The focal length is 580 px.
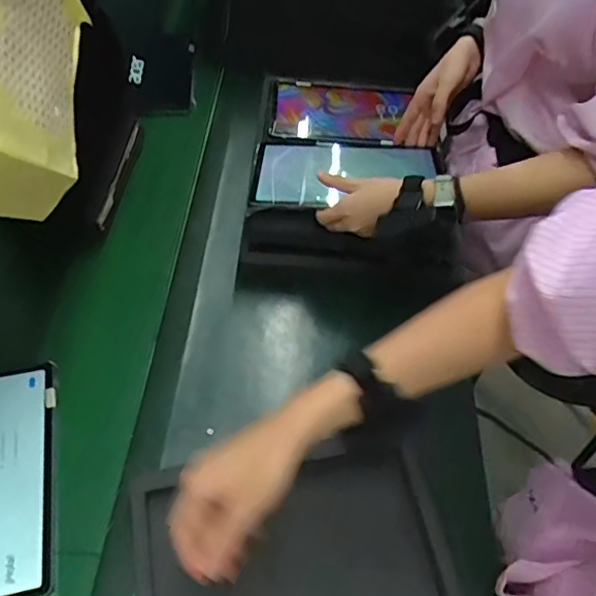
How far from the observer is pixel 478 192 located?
63.3 cm

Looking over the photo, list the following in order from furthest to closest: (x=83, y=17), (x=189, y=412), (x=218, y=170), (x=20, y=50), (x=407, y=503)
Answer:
(x=218, y=170), (x=189, y=412), (x=407, y=503), (x=83, y=17), (x=20, y=50)

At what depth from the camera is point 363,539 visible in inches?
21.97

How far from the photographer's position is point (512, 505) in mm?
569

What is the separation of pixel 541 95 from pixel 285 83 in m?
0.472

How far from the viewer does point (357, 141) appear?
0.885 m

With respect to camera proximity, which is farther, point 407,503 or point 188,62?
point 188,62

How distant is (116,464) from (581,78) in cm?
64.5

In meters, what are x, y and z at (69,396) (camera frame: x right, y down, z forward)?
(-0.259, 0.112, 0.654)

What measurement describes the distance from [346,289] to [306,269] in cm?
6.2

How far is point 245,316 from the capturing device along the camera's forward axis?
0.745 metres

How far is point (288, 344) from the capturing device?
0.723 m

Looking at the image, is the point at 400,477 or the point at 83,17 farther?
the point at 400,477

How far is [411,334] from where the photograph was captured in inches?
16.88

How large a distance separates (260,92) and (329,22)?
6.75 inches

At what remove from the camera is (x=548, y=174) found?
60.0 centimetres

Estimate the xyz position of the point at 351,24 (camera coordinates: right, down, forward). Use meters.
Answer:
(0.085, -0.437, 0.919)

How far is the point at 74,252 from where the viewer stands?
0.866 metres

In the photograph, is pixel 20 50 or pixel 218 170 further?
pixel 218 170

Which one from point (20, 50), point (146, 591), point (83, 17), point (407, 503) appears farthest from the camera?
point (407, 503)

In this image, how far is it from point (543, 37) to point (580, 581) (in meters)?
0.497

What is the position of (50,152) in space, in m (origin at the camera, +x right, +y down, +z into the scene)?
(-0.155, -0.091, 0.361)

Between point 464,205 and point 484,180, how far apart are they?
0.034m
